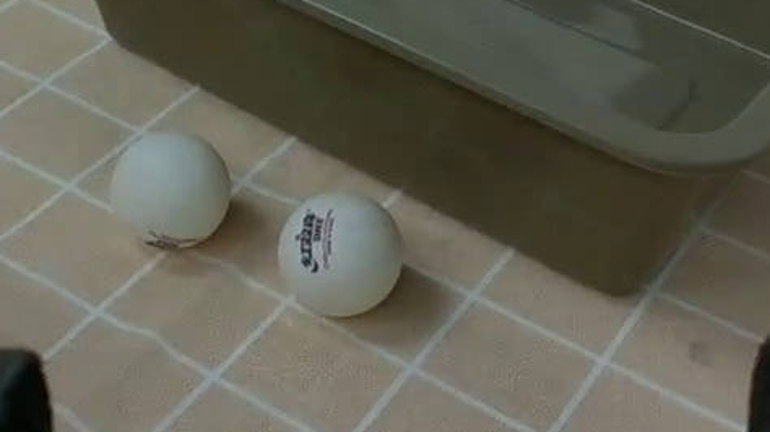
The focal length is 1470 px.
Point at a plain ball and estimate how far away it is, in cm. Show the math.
Location: (169, 184)
Opposite edges: (127, 148), (216, 226)
Apparent span = sqrt((216 - 127)^2 + (226 - 148)^2) = 118 px
Physical span ≈ 3.9 cm
Distance = focal length * physical span / apparent span = 1470 * 3.9 / 118 = 48.6 cm
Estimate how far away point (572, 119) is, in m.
0.43
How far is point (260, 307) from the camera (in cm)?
48.0
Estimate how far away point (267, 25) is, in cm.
50.6
